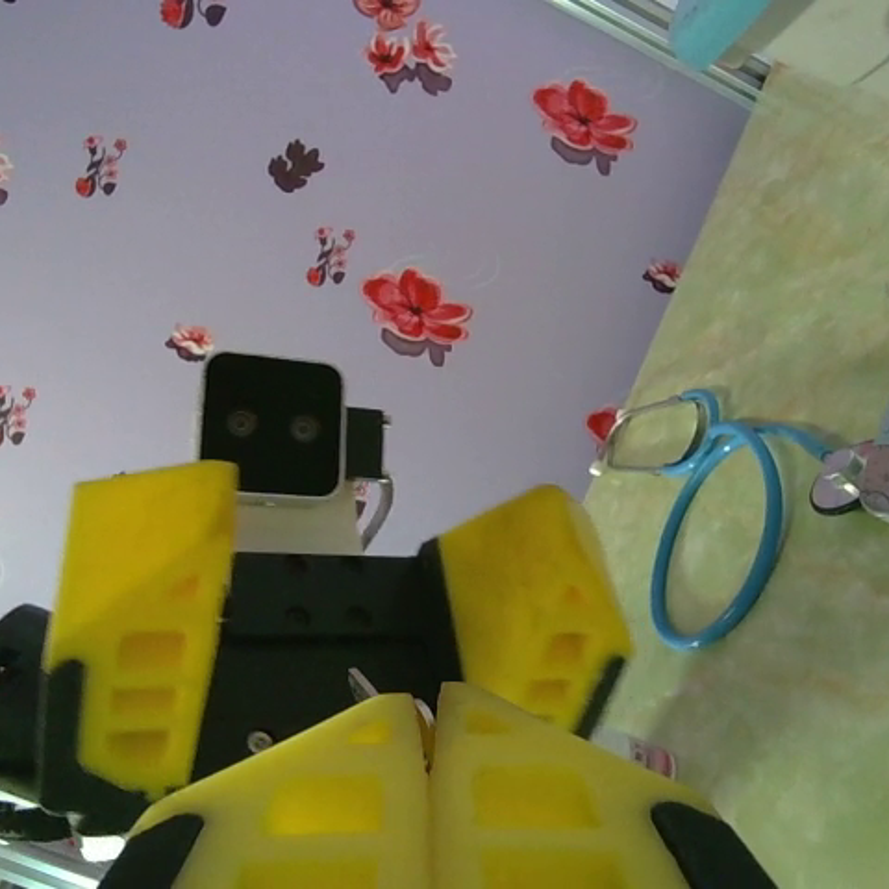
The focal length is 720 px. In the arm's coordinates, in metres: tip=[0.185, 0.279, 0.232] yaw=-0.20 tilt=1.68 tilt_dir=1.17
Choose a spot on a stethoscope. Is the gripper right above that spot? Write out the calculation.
Stethoscope: at (660, 565)
Where the gripper would land: right of the image
Offset right in the image ≈ -0.040 m
Offset up in the image ≈ 0.384 m
Image right, in the arm's axes = (cos(yaw), sin(yaw)) = (cos(-0.20), sin(-0.20)) = (0.980, -0.199)
Image up, in the arm's axes = (-sin(yaw), cos(yaw)) = (0.199, 0.980)
Move = offset right * image right + offset up * image up = -0.040 * (0.980, -0.199) + 0.384 * (0.199, 0.980) = (0.037, 0.384) m
Target = tip + move = (0.185, 0.279) + (0.037, 0.384) = (0.222, 0.663) m
Length of the move = sqrt(0.037^2 + 0.384^2) = 0.386 m
Lined up (within 0.02 m)? 0.386 >= 0.02, so no
